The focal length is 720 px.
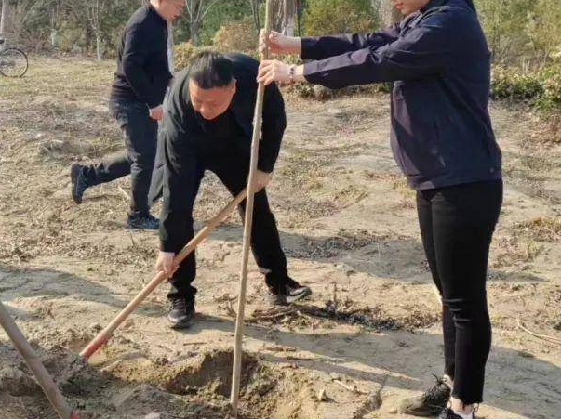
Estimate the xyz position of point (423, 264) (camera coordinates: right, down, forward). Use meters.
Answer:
(0.99, 0.38, 5.11)

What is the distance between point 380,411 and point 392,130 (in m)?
1.27

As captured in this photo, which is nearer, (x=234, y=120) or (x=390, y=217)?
(x=234, y=120)

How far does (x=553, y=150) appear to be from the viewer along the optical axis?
29.0 feet

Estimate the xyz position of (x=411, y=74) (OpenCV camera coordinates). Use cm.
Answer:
(46, -48, 252)

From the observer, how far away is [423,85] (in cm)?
260

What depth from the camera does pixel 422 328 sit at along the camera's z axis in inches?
160

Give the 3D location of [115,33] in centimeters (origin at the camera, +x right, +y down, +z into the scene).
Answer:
(-628, -670, 2659)

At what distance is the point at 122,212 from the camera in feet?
20.3

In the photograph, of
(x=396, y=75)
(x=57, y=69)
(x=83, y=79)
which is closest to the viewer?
(x=396, y=75)

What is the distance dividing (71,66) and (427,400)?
62.4 ft

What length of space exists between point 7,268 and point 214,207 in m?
2.15

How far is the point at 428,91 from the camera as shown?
2.59 meters

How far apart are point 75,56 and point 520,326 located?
23.7 metres

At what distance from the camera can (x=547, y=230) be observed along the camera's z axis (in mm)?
5695

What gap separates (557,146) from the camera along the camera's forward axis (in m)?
9.15

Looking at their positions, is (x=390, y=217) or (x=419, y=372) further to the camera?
(x=390, y=217)

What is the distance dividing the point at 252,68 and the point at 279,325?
1426 millimetres

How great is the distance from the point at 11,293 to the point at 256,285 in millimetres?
1508

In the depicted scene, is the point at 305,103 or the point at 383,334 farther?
the point at 305,103

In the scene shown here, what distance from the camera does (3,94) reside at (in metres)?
12.6

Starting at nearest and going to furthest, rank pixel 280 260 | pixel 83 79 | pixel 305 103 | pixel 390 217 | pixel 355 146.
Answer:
pixel 280 260
pixel 390 217
pixel 355 146
pixel 305 103
pixel 83 79

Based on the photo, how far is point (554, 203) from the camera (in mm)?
6564
